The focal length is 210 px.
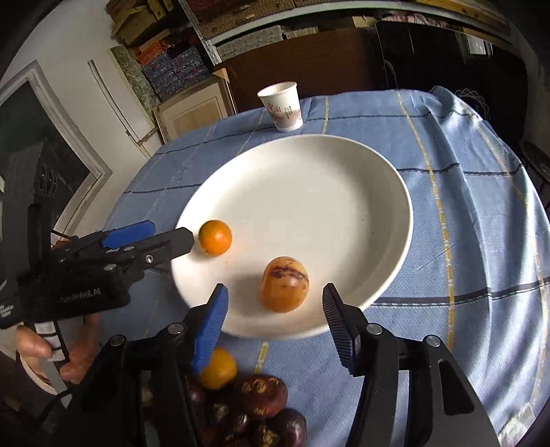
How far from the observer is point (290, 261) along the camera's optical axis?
0.15m

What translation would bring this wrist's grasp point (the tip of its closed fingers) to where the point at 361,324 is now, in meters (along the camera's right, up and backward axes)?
(0.035, -0.002, 0.050)

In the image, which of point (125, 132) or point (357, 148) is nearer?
point (357, 148)

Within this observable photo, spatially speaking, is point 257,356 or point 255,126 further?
point 255,126

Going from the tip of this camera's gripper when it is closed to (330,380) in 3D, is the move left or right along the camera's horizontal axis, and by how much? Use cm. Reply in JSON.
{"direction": "right", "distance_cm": 4.1}

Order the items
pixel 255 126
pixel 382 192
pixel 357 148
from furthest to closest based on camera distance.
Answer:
pixel 255 126
pixel 357 148
pixel 382 192

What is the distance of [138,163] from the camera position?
1.21m

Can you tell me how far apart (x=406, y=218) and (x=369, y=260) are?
1.91 inches

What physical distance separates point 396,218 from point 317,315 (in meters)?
0.11

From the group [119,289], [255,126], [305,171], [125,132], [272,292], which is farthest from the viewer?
[125,132]

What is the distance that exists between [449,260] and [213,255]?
0.23 meters

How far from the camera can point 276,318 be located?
6.18 inches

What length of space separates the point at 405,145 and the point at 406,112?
4.87 inches

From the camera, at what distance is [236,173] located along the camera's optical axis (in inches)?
11.14

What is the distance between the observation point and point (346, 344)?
2.97 inches

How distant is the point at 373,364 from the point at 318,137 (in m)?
0.26

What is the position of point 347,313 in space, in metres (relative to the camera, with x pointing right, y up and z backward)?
(0.032, -0.036, -0.089)

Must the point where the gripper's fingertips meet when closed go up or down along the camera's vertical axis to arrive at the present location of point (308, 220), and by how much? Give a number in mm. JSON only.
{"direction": "up", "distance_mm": 51}

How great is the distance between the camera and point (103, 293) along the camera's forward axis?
7.8 cm

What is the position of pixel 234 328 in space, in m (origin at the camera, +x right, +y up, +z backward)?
(-0.032, -0.071, -0.147)

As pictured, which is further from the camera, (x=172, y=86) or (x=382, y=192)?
(x=172, y=86)

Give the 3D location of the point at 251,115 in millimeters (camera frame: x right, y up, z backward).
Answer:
(-62, 298, -466)

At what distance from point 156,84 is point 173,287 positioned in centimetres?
165.5

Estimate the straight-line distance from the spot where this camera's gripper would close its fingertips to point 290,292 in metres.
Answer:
0.02

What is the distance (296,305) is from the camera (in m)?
0.15

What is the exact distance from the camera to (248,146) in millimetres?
377

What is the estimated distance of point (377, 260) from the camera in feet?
0.52
